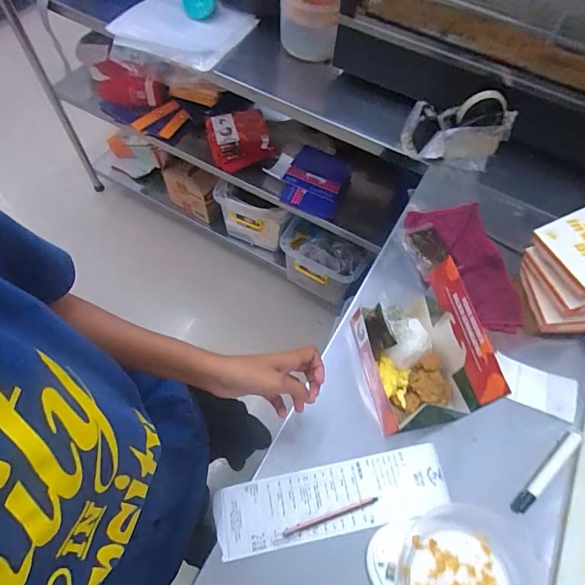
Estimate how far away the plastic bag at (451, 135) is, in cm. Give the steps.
Edge pixels: (401, 132), (511, 131)
Actual size across the view ≈ 21.7 cm
Size in the image = √((511 − 401)² + (132 − 131)²) = 110 px
Focal length ≈ 410 px
Depth = focal length × actual size ÷ size in the image = 410 × 21.7 ÷ 110 = 80.9 cm
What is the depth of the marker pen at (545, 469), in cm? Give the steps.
Edge pixels: (578, 433), (514, 512)
Actual size across the view ≈ 13.4 cm
Size in the image = √((578 − 514)² + (512 − 433)²) = 102 px
Depth = focal length × actual size ÷ size in the image = 410 × 13.4 ÷ 102 = 53.9 cm
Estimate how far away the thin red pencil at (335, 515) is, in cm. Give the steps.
Edge pixels: (282, 534), (377, 498)
Actual size across the view ≈ 12.5 cm
Size in the image = √((377 − 282)² + (534 − 498)²) = 102 px
Depth = focal length × actual size ÷ size in the image = 410 × 12.5 ÷ 102 = 50.2 cm
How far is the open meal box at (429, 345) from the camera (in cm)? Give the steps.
Edge pixels: (385, 297), (442, 423)
Actual size across the view ≈ 18.1 cm
Size in the image = √((442 − 385)² + (423 − 297)²) = 138 px
Depth = focal length × actual size ÷ size in the image = 410 × 18.1 ÷ 138 = 53.8 cm
